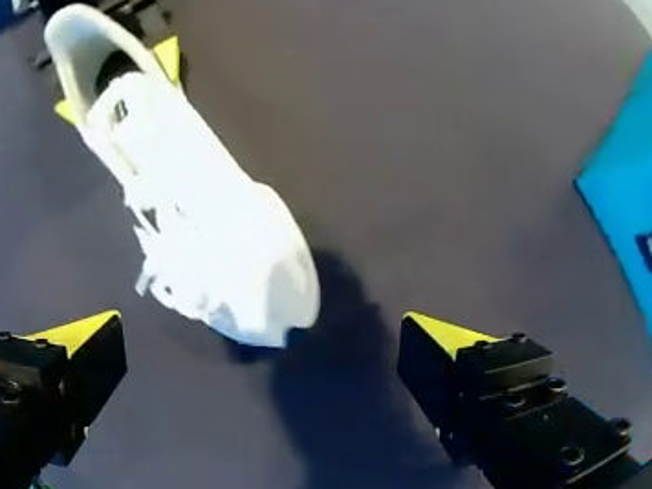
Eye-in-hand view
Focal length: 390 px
Measure pixel x=440, y=257 to pixel x=222, y=204, straight line. In millimeters, please. Leave out the unit. Answer: 192
Which would the camera see as farther away: pixel x=440, y=257 or pixel x=222, y=204? Answer: pixel x=440, y=257
Checking: how far is pixel x=273, y=103 from my camera right now (millimeters)? Leave out the unit. Answer: 313
